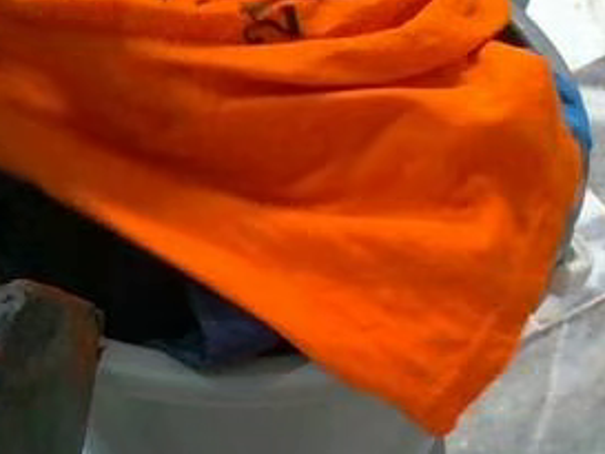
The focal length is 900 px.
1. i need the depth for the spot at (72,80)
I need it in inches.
12.7
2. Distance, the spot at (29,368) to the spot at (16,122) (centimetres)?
26.7
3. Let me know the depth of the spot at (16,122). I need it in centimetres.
33.0
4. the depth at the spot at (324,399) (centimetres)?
33.6
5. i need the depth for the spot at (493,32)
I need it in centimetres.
37.0
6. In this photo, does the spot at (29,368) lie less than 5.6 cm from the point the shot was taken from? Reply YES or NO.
NO
